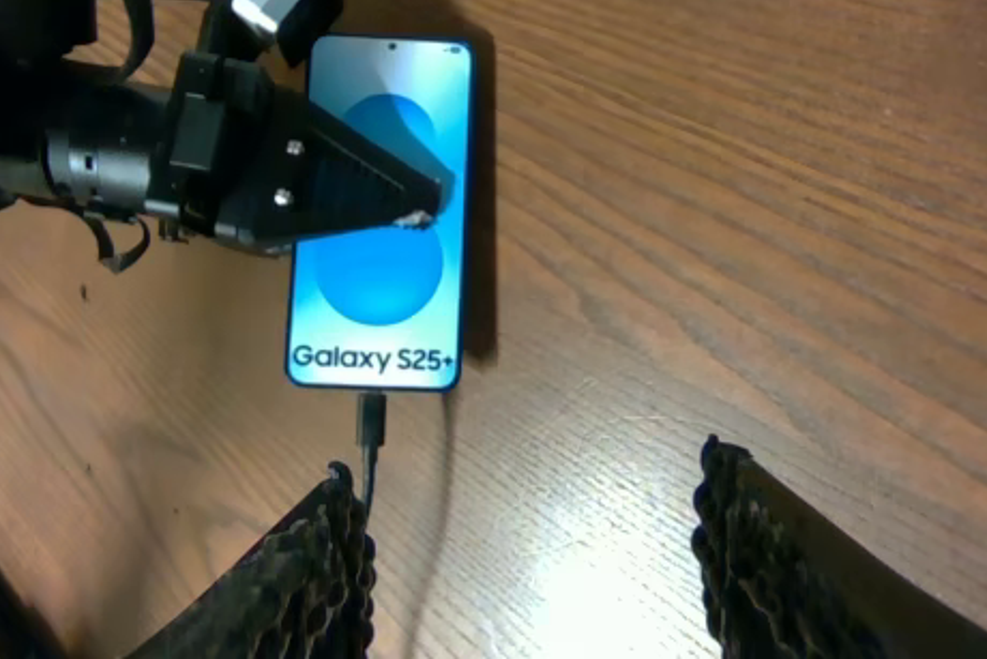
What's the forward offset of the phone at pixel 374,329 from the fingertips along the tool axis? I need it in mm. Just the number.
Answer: 189
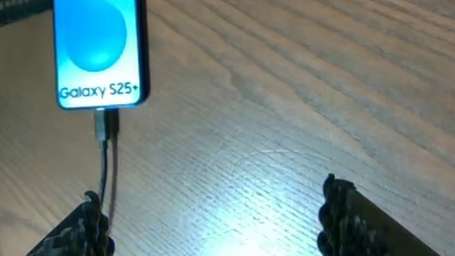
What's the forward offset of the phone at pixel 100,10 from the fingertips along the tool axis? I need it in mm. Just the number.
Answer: 253
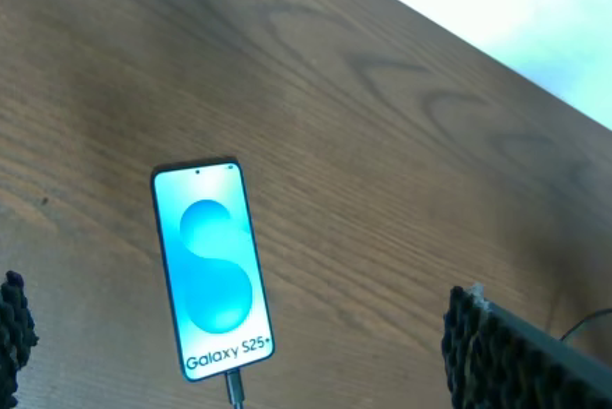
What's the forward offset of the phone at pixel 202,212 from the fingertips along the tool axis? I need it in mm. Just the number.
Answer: 229
